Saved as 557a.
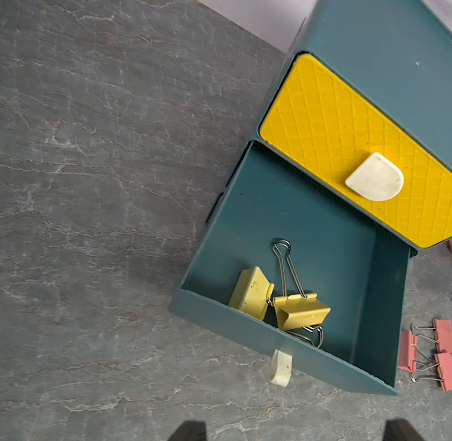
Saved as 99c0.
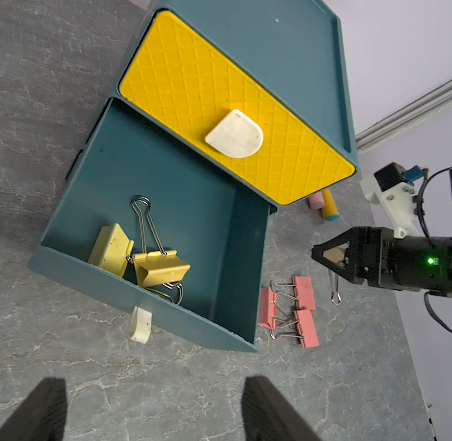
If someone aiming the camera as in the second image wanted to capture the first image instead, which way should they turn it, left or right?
left
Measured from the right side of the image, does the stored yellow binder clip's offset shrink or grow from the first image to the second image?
grow
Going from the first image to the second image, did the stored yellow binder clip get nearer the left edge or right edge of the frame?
left edge
